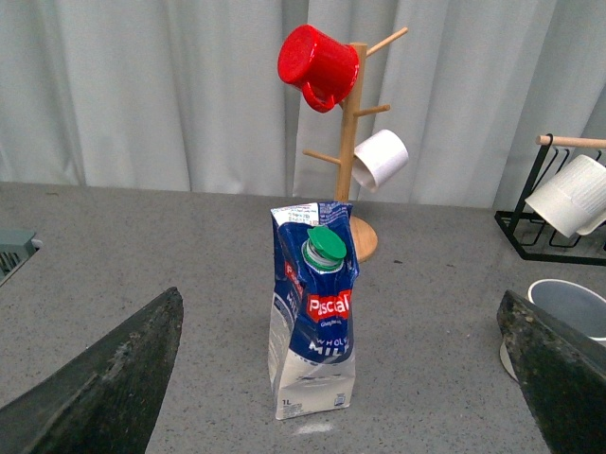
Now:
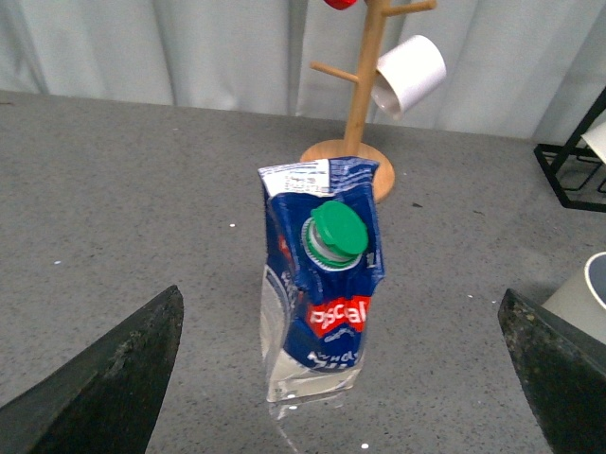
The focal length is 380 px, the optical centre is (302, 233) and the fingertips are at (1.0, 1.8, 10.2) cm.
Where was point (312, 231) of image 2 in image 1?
[308, 245]
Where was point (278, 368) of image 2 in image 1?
[286, 371]
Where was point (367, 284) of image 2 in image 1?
[348, 281]
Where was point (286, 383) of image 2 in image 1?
[292, 393]
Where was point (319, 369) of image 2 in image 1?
[318, 358]
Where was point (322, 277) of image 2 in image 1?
[316, 278]
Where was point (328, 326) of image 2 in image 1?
[322, 314]
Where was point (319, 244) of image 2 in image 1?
[313, 253]
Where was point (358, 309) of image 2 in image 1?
[343, 301]
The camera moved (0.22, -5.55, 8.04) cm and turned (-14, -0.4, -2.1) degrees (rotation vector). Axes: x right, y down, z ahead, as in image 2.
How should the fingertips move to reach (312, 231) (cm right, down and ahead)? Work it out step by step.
In image 1: (308, 245)
Lens distortion: small
With the camera's turn undone = (308, 245) rotated by (14, 0.4, 2.1) degrees = (312, 151)
Parallax in y = 151 − 231 = -80 px
Pixels from centre = 151 − 233 = -82 px
Depth = (focal length × move down − pixels from centre × move ahead) / parallax = (380 × (-5.55) − (-82) × 8.04) / (-80) = (-2109 − (-659.28)) / (-80) = -1449.72 / (-80) = 18.1 cm
Right of the camera = (x − centre x) × depth / focal length = (312 − 302) × 18.1 / 380 = 0.5 cm
Down from the camera = (y − centre y) × depth / focal length = (231 − 233) × 18.1 / 380 = -0.1 cm
Offset = (right, down, depth) − fingertips = (0.5, -0.1, 18.1) − (1.0, 1.8, 10.2) = (-0.5, -1.9, 7.9) cm
Is that point where the fingertips would close? no
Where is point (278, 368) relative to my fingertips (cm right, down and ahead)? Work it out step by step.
In image 1: (286, 371)
Lens distortion: small
With the camera's turn undone = (286, 371) rotated by (14, 0.4, 2.1) degrees = (286, 272)
Parallax in y = 272 − 368 = -96 px
Pixels from centre = 272 − 233 = 39 px
Depth = (focal length × move down − pixels from centre × move ahead) / parallax = (380 × (-5.55) − 39 × 8.04) / (-96) = (-2109 − 313.56) / (-96) = -2422.56 / (-96) = 25.2 cm
Right of the camera = (x − centre x) × depth / focal length = (278 − 302) × 25.2 / 380 = -1.6 cm
Down from the camera = (y − centre y) × depth / focal length = (368 − 233) × 25.2 / 380 = 9.0 cm
Offset = (right, down, depth) − fingertips = (-1.6, 9.0, 25.2) − (1.0, 1.8, 10.2) = (-2.6, 7.2, 15.0) cm
Is that point where the fingertips would close? no
